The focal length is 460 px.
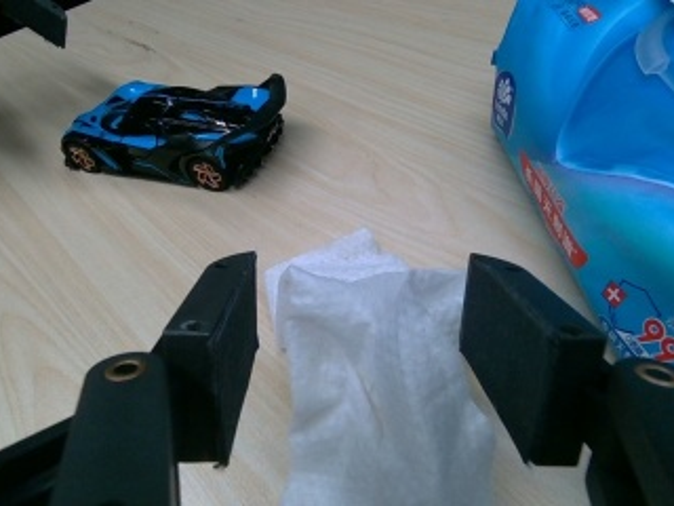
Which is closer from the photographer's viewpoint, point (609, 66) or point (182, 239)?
point (609, 66)

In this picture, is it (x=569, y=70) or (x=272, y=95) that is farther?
(x=272, y=95)

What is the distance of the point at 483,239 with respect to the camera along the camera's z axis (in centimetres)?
20.2

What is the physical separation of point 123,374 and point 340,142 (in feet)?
0.71

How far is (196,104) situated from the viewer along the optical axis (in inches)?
9.95

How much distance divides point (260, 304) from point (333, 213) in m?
0.06

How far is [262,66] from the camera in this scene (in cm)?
34.1

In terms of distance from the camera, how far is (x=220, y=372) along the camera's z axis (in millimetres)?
71

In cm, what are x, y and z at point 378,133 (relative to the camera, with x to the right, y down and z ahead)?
(2.3, -6.8, 26.4)

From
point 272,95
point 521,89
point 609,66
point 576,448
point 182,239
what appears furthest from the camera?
point 272,95

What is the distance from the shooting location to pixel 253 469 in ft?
0.48

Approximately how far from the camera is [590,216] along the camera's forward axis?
152 millimetres

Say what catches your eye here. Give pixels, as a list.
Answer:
- wipe [373, 380]

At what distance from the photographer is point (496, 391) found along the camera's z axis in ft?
0.29

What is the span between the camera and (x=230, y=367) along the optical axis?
0.254 feet

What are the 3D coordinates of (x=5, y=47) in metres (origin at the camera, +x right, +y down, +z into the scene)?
(-0.339, -0.210, 0.448)

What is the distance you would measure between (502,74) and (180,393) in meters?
0.20

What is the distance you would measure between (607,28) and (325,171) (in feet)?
0.44
